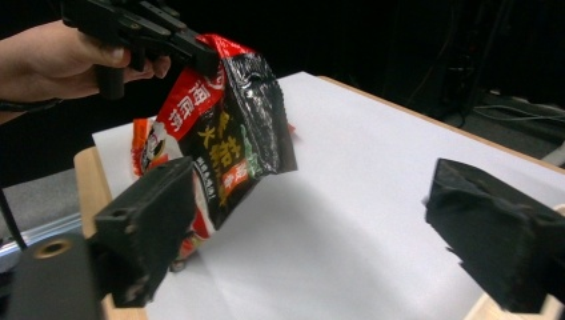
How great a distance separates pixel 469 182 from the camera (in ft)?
0.25

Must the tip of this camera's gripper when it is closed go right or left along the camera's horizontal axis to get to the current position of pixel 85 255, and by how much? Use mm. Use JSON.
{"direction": "left", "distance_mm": 47}

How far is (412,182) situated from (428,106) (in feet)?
4.75

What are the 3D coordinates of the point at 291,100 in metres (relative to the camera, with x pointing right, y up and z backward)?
(0.020, 0.124, -0.612)

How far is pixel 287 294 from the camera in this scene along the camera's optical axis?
10.57 inches

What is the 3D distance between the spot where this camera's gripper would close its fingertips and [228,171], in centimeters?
12.8

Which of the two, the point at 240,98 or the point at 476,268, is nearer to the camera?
the point at 476,268

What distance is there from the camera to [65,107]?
3.833ft

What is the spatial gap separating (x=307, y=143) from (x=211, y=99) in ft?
0.82

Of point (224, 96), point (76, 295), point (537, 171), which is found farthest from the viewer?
point (537, 171)

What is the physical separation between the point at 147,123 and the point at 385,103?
0.46m

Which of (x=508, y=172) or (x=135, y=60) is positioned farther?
(x=508, y=172)

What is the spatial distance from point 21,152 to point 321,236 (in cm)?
139.6

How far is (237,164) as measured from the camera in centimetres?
22.0

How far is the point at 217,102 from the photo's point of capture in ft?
0.80

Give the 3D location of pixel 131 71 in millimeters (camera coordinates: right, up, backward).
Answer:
(-156, 91, -299)

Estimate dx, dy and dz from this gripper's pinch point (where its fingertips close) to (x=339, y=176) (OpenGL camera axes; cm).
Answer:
(7.1, -1.7, -29.1)

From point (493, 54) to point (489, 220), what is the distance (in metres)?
1.71

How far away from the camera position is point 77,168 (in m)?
0.47

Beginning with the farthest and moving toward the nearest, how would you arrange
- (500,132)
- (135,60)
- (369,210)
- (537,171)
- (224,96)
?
(500,132) → (537,171) → (369,210) → (135,60) → (224,96)

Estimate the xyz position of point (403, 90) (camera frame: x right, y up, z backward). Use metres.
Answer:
(0.667, 0.382, -1.589)

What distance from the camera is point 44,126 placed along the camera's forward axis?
116.4cm

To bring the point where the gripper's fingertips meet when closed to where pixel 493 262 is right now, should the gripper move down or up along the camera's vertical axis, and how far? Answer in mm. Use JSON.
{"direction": "down", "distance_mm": 18}

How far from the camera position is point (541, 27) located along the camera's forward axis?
1635 mm

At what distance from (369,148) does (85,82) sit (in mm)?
379

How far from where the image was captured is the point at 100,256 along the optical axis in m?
0.06

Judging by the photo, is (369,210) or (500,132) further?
(500,132)
